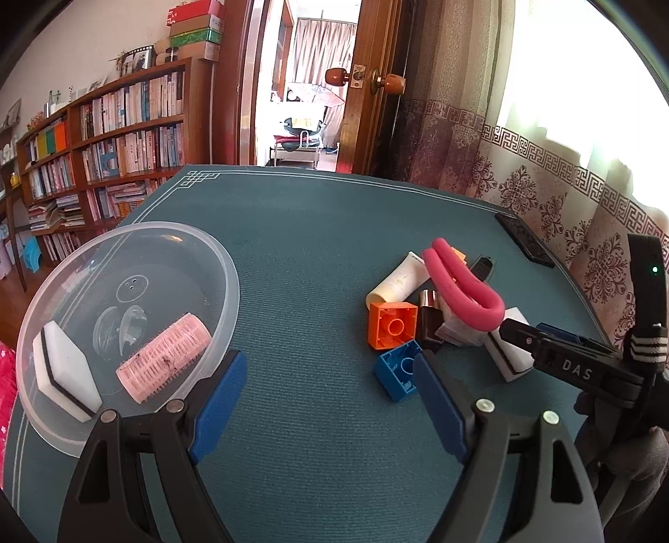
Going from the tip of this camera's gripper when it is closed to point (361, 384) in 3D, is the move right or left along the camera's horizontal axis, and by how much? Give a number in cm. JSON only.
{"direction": "right", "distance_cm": 2.2}

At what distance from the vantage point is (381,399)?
0.158m

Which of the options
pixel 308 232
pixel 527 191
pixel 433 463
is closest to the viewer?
pixel 433 463

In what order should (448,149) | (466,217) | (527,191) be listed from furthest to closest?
(448,149), (527,191), (466,217)

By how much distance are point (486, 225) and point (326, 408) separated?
0.435 meters

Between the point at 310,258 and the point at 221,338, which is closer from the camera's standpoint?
the point at 221,338

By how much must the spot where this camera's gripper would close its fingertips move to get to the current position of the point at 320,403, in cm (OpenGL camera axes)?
(-0.5, -4.1, -2.1)

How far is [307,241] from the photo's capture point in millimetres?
281

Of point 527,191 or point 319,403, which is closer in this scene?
point 319,403

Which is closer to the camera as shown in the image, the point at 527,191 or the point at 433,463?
the point at 433,463

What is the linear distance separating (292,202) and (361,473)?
33.3 centimetres

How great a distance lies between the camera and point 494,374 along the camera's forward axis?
176 millimetres

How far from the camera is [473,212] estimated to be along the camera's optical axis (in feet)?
1.440

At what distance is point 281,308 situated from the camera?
206 millimetres

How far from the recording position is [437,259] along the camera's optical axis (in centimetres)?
21.6

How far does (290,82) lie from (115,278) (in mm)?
4542

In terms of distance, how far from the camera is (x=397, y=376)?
0.159 m

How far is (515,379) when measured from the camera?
17.2cm

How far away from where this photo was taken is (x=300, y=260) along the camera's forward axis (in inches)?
10.06

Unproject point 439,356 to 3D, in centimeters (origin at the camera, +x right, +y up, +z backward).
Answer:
(8.9, -5.7, -18.7)

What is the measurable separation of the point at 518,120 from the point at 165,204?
728 millimetres

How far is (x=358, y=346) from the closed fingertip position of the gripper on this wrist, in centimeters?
6.3

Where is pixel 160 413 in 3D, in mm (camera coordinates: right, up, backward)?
(-55, -42, -63)

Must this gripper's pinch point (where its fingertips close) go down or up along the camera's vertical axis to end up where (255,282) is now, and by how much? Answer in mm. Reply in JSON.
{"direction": "up", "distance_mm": 37}

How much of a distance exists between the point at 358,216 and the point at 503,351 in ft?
0.818

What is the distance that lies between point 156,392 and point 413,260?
0.248m

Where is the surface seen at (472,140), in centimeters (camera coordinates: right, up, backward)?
(37.0, 37.7, -51.1)
